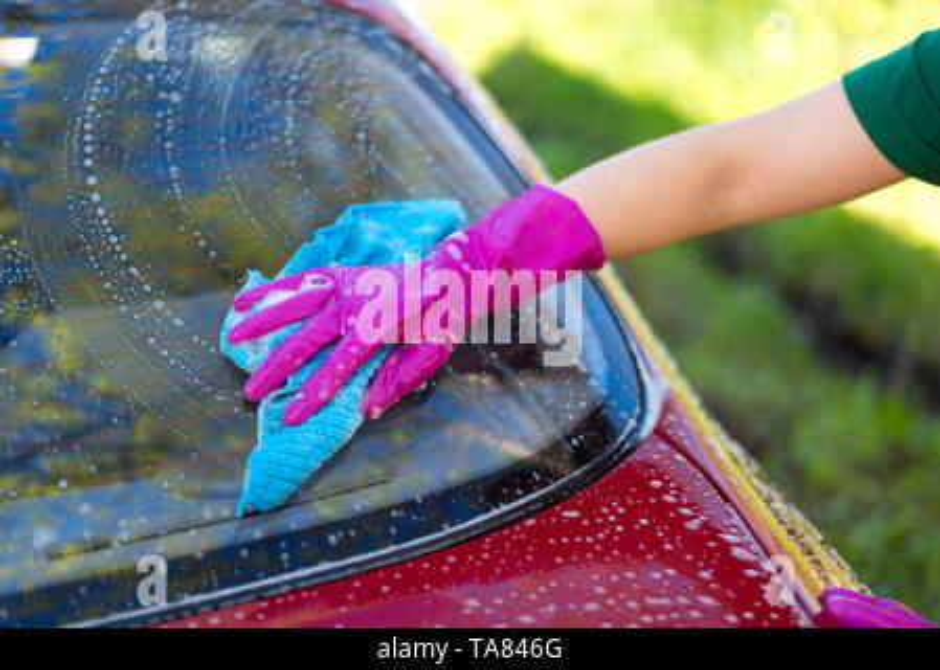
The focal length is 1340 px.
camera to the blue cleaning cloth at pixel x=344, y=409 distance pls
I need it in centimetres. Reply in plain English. Measured from the camera, the blue cleaning cloth at pixel x=344, y=409 is 90 centimetres away.
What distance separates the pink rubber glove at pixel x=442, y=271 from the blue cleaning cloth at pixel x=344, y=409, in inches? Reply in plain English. The actual distance between the pink rubber glove at pixel x=442, y=271 and the blue cleaning cloth at pixel x=344, y=409 is close to 6 inches.
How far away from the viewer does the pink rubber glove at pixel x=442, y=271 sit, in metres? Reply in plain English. In camera coordinates, the pink rubber glove at pixel x=442, y=271 has a depth of 0.98 metres.
